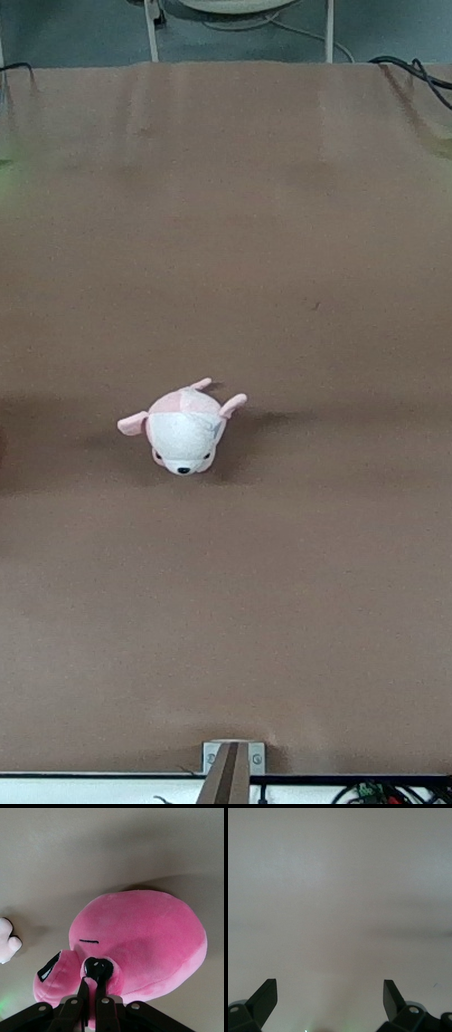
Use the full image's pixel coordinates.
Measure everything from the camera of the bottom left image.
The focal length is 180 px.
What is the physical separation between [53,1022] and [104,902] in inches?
6.04

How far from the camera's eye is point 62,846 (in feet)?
0.996

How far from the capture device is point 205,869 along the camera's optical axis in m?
0.249

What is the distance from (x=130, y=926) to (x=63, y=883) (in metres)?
0.202

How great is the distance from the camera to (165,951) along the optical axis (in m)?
0.181

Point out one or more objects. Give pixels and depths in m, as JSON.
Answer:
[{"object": "pink toy", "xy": [140, 944], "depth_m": 0.180}]

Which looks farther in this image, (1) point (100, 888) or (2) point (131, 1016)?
(1) point (100, 888)

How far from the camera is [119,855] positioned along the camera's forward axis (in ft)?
0.911

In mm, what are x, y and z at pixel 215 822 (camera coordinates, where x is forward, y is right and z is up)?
(220, 125, 117)

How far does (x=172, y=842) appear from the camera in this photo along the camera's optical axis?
9.66 inches

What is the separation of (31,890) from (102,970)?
30.1 centimetres

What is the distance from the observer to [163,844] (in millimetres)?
250

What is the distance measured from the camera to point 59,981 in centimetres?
16.0

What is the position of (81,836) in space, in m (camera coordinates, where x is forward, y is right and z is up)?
(0.283, -0.048, 0.132)

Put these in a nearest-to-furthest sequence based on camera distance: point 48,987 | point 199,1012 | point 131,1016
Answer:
point 131,1016, point 48,987, point 199,1012

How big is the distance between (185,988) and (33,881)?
376 mm

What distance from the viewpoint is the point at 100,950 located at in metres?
0.180

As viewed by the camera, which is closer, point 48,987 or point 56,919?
point 48,987
